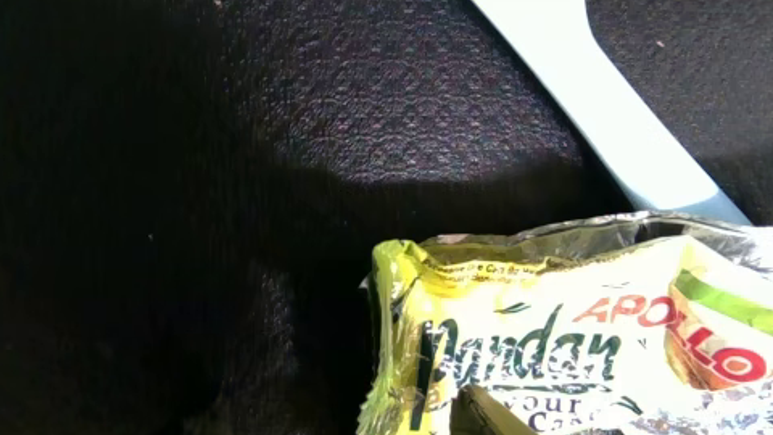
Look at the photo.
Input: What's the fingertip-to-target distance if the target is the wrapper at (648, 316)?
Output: 6.0 cm
